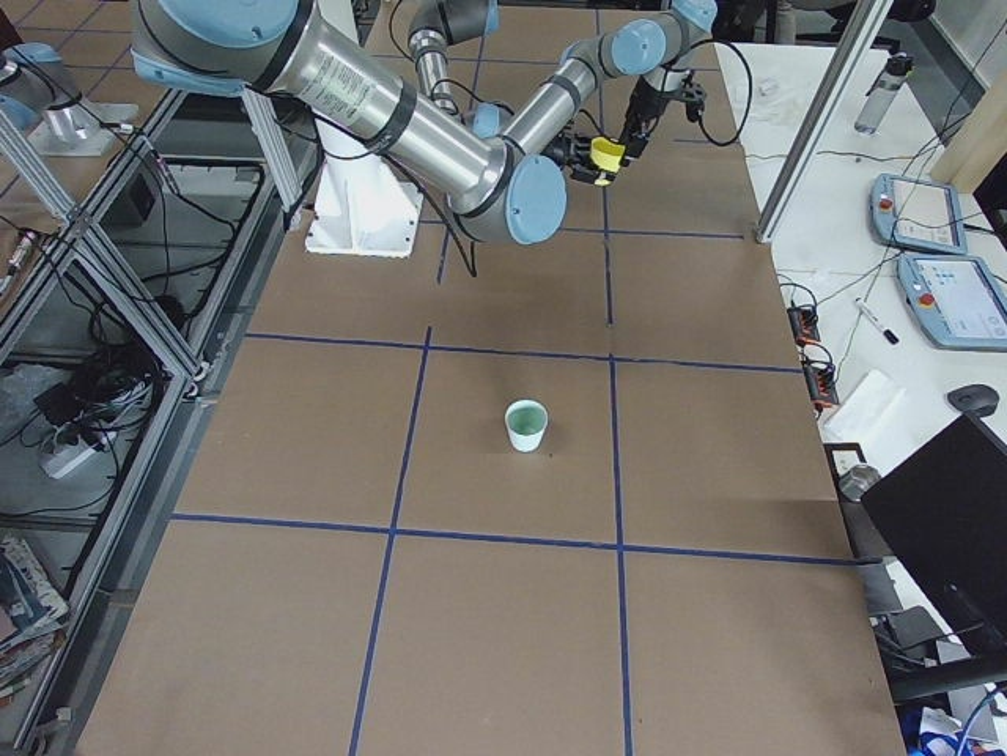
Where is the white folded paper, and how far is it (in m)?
(869, 408), 1.266 m
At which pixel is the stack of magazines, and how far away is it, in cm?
(33, 616), 151.2 cm
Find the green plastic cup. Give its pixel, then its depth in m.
(526, 419), 1.122 m
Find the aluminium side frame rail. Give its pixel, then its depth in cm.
(103, 618), 172.5 cm
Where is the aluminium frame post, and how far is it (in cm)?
(863, 25), 101.8 cm
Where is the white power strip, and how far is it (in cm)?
(55, 465), 186.6 cm
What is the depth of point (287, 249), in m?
1.420
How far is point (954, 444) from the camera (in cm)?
78.5
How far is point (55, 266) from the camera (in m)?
1.479
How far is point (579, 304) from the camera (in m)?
1.321
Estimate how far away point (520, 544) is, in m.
1.006
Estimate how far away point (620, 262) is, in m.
1.395
